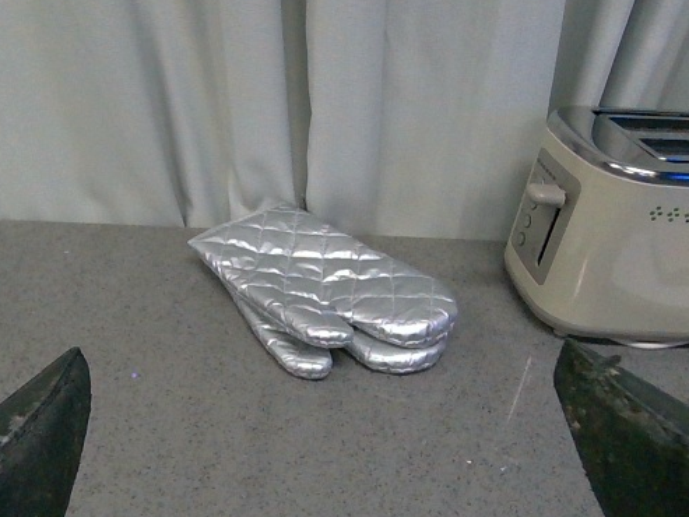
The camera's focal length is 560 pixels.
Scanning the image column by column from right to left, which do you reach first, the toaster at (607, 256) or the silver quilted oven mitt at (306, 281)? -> the toaster
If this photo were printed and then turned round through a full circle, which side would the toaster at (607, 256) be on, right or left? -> right
